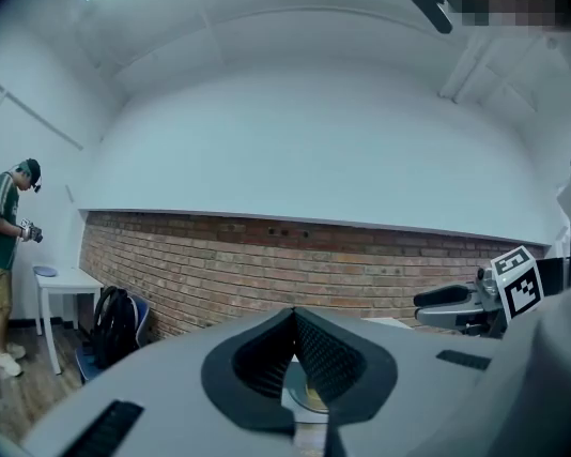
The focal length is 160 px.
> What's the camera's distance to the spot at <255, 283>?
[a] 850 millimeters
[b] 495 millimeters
[a] 850 millimeters
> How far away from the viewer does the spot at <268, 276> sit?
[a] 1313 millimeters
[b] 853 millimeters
[b] 853 millimeters
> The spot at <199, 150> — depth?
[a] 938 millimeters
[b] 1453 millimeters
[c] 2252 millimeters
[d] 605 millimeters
[a] 938 millimeters
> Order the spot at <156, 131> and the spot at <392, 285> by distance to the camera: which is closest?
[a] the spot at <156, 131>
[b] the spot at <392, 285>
[b] the spot at <392, 285>
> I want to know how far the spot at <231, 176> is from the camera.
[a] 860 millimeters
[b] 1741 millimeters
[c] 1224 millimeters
[a] 860 millimeters
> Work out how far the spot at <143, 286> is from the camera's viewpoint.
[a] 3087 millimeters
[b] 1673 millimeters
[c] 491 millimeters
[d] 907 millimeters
[d] 907 millimeters
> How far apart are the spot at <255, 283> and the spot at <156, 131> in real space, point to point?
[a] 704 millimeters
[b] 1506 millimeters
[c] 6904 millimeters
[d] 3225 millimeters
[b] 1506 millimeters
